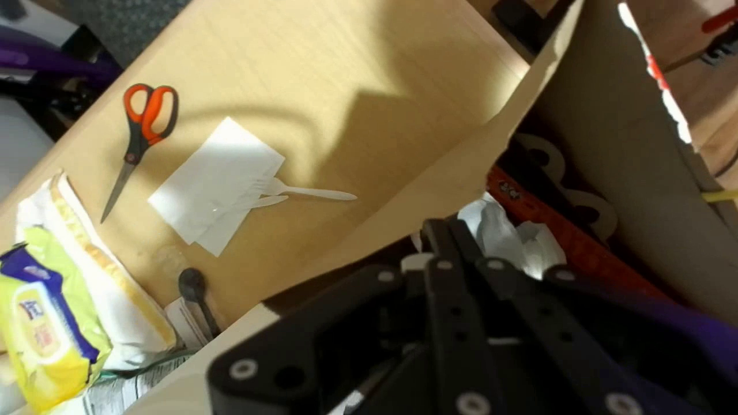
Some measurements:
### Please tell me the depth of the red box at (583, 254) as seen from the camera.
Roughly 337 mm.

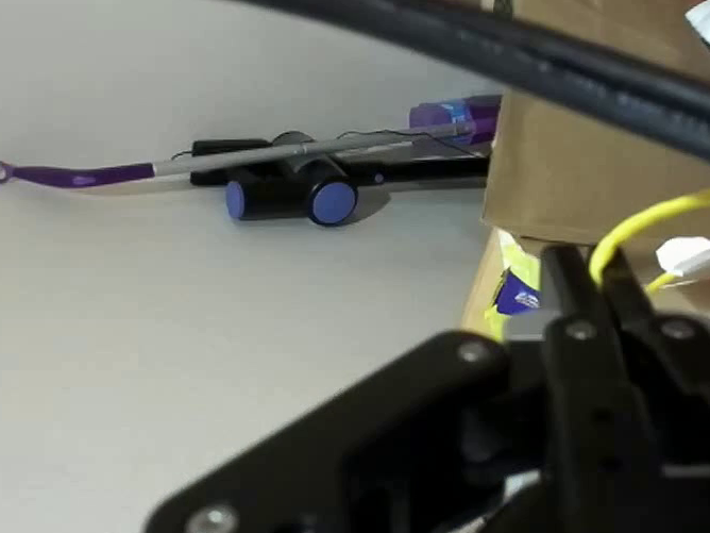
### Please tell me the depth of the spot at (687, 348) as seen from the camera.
Roughly 120 mm.

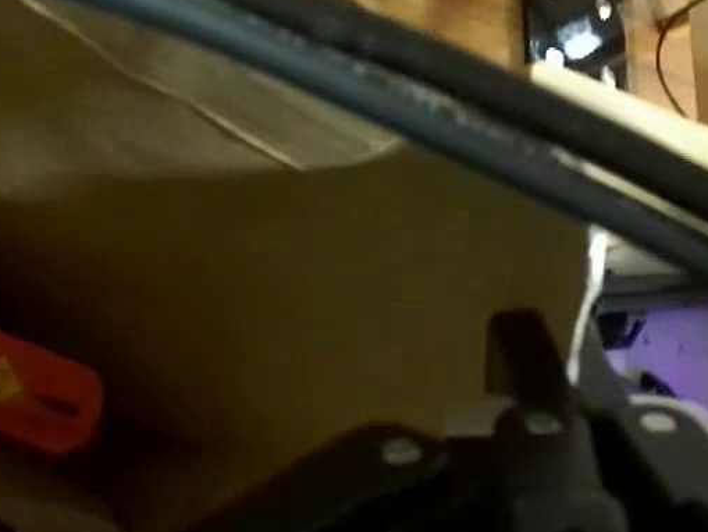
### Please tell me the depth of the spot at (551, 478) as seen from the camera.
Roughly 115 mm.

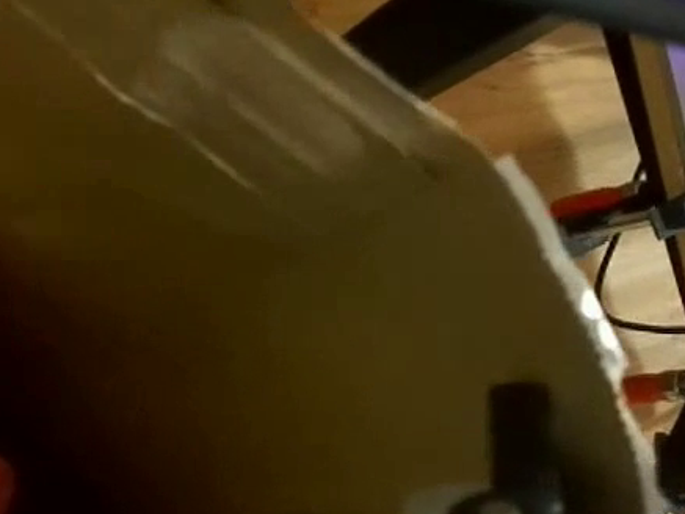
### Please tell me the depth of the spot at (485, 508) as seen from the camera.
Roughly 125 mm.

